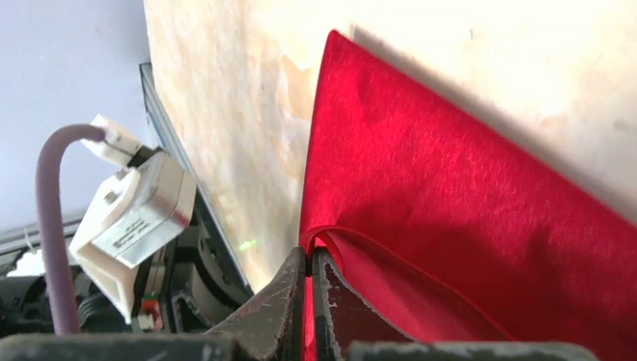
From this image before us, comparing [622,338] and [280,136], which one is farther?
[280,136]

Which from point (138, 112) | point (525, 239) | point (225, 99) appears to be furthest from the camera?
point (138, 112)

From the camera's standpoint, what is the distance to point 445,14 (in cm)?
11.5

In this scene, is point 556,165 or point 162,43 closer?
point 556,165

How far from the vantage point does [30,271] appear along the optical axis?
26.13 inches

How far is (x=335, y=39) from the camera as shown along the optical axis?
155mm

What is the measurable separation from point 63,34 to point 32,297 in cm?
39.3

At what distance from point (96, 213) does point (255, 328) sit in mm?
138

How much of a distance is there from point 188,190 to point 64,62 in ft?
1.433

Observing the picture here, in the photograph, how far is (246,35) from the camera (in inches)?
9.33

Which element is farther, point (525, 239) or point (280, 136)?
point (280, 136)

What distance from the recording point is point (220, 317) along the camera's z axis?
0.771 ft

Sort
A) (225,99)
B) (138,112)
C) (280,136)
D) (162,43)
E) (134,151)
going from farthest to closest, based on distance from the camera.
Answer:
(138,112) → (162,43) → (225,99) → (280,136) → (134,151)

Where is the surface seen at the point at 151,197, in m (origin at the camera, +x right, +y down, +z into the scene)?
(-0.069, 0.007, 0.171)

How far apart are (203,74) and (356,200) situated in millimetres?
222

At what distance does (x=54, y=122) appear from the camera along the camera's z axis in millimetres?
571

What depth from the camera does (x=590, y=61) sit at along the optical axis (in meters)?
0.086

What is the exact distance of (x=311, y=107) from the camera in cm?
19.4

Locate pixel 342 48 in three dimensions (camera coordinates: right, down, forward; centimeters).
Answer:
(0.9, -4.8, 15.3)

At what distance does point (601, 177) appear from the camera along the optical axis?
8.9 centimetres

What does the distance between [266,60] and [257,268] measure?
193 mm

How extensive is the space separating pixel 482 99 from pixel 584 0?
33 millimetres

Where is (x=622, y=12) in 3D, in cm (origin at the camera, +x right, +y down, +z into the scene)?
(5.7, -3.2, 7.9)
